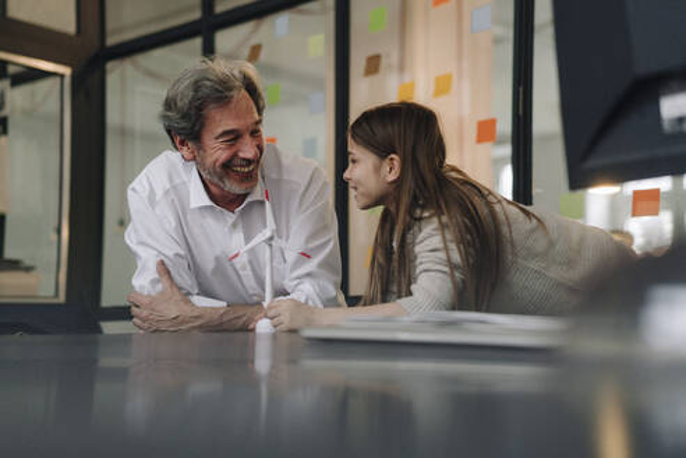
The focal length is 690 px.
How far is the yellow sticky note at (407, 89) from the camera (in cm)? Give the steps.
Opposite edges: (406, 81), (406, 100)
Actual size ≈ 10.2 cm
Size in pixels = 100 - 81 = 19 px
Distance = focal length × actual size / size in pixels = 690 × 10.2 / 19 = 370.4 cm
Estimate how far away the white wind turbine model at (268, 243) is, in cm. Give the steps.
Opposite edges: (264, 188), (261, 334)
Actual size ≈ 34.6 cm
Size in pixels = √((264 - 261)² + (334 - 188)²) = 146 px
Distance = focal length × actual size / size in pixels = 690 × 34.6 / 146 = 163.5 cm
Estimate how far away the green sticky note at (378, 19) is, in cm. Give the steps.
Opposite edges: (377, 7), (377, 31)
Actual size ≈ 13.1 cm
Size in pixels = 31 - 7 = 24 px
Distance = focal length × actual size / size in pixels = 690 × 13.1 / 24 = 376.6 cm
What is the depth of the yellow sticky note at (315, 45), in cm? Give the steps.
Opposite edges: (316, 34), (316, 57)
Actual size ≈ 14.0 cm
Size in pixels = 57 - 34 = 23 px
Distance = focal length × actual size / size in pixels = 690 × 14.0 / 23 = 420.0 cm
